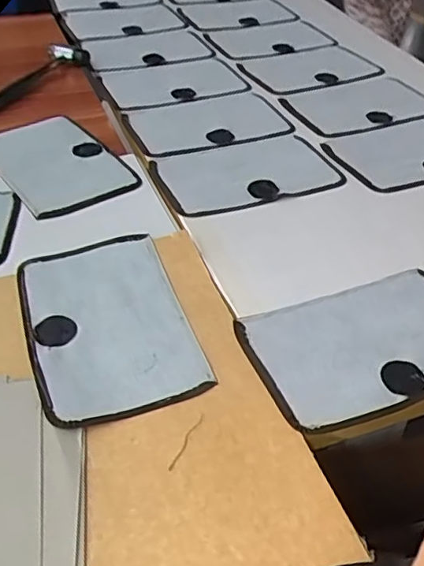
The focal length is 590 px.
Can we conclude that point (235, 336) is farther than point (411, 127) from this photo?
No

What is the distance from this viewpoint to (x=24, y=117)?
2.812 feet

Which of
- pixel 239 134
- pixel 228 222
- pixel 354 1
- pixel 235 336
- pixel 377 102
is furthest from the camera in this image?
pixel 354 1

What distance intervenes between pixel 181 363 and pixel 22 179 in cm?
35.5

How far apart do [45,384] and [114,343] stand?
2.80 inches

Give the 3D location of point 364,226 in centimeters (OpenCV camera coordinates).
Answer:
(18.8, -6.9, 72.0)

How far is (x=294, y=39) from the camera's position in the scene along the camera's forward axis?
1052 mm

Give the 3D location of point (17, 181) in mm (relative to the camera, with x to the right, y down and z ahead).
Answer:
(-235, -122, 717)

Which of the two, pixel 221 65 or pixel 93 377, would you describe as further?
pixel 221 65

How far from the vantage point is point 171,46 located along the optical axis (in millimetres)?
1067

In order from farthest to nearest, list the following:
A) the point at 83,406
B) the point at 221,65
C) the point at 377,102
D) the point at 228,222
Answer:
the point at 221,65 → the point at 377,102 → the point at 228,222 → the point at 83,406

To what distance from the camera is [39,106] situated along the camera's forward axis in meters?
0.895

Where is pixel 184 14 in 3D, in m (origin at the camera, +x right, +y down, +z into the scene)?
(-0.055, -0.531, 1.185)

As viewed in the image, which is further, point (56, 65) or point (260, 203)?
point (56, 65)

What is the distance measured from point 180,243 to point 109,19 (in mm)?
867

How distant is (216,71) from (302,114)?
0.684 ft

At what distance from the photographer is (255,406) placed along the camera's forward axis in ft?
1.538

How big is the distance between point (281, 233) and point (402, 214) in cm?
15.9

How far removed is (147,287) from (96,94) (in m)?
0.501

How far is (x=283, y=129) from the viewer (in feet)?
2.702

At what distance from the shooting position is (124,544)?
0.389m

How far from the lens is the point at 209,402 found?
0.472 metres

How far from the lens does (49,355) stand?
1.678 ft
